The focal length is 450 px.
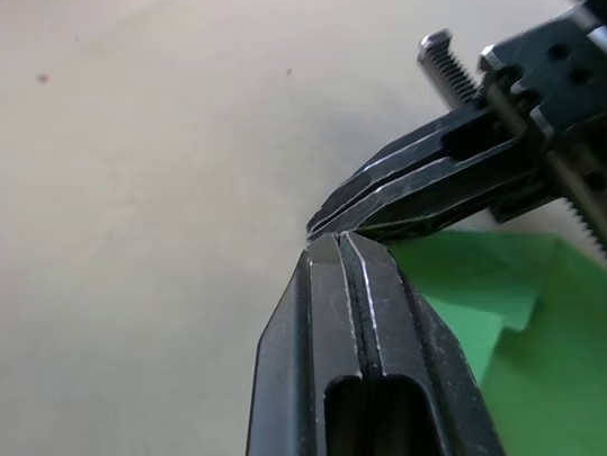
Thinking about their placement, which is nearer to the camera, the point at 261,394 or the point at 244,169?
the point at 261,394

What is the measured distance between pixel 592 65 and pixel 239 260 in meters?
0.107

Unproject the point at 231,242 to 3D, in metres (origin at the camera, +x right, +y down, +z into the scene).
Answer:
(-0.021, 0.004, 0.132)

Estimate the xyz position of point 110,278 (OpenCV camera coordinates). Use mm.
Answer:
(-52, 14, 120)

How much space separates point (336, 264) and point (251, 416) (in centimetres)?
2.8

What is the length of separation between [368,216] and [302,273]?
5.2cm

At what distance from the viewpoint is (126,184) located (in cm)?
13.7

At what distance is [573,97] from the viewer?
10.9 centimetres

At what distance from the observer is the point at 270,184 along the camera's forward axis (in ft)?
0.476

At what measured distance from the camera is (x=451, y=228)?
0.485 ft

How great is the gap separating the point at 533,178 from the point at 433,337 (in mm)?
84

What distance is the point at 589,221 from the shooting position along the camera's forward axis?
0.113 metres

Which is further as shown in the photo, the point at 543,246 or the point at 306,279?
the point at 543,246

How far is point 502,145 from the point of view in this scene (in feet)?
0.408

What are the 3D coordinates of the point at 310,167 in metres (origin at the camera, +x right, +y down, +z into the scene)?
(0.002, -0.021, 0.151)

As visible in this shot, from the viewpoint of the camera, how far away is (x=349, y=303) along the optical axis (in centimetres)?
6.8

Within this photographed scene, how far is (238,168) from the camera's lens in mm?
147

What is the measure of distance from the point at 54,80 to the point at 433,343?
15.7cm

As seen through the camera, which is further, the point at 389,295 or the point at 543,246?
the point at 543,246

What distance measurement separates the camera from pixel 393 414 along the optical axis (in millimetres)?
61

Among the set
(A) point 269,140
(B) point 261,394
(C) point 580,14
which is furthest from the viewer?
(A) point 269,140

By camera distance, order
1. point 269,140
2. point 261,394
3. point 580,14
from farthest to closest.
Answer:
point 269,140 > point 580,14 > point 261,394
